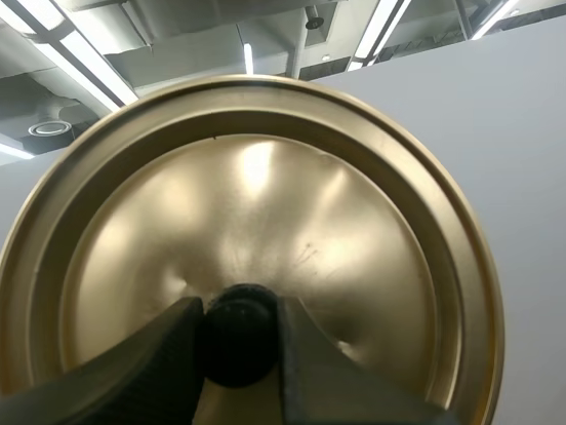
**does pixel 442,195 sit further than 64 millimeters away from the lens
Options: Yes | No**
Yes

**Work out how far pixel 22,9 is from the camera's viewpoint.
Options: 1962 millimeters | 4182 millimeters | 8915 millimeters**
1962 millimeters

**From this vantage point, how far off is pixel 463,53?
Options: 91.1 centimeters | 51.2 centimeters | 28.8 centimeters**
51.2 centimeters

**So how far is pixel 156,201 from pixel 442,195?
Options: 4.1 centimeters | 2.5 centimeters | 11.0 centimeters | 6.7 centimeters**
11.0 centimeters

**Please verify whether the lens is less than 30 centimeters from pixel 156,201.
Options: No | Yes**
Yes

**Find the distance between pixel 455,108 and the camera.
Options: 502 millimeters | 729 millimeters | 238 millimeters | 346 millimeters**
502 millimeters

